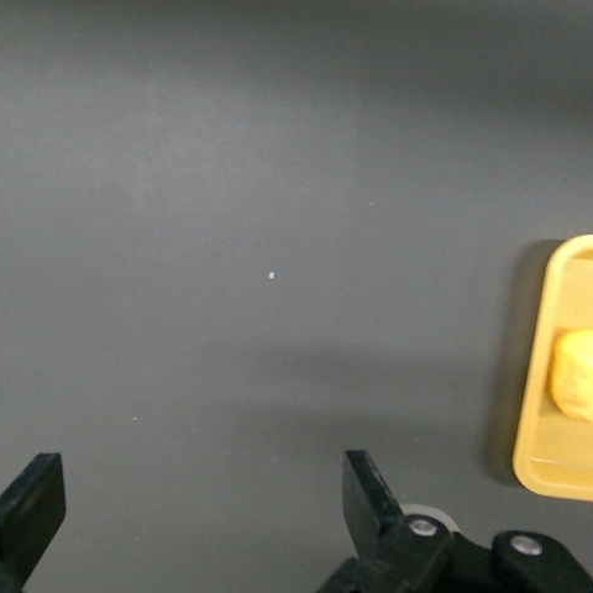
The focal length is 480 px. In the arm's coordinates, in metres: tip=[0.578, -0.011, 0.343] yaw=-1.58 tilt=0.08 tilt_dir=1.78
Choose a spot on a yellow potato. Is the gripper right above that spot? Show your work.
Yellow potato: pixel (589, 363)
Going straight down, the gripper lands at: (250, 325)
Offset right in the picture ~ 0.316 m
Offset up in the picture ~ -0.029 m
Picture right, in the arm's axes = (cos(yaw), sin(yaw)) = (cos(-1.58), sin(-1.58)) = (-0.009, -1.000)
Picture up, in the arm's axes = (-sin(yaw), cos(yaw)) = (1.000, -0.009)
Move = offset right * picture right + offset up * picture up = 0.316 * (-0.009, -1.000) + (-0.029) * (1.000, -0.009) = (-0.032, -0.316) m
Target = tip + move = (0.578, -0.011) + (-0.032, -0.316) = (0.546, -0.327) m
Distance to move = sqrt((-0.032)**2 + (-0.316)**2) = 0.318 m
Lined up (within 0.02 m)? 0.318 >= 0.02, so no
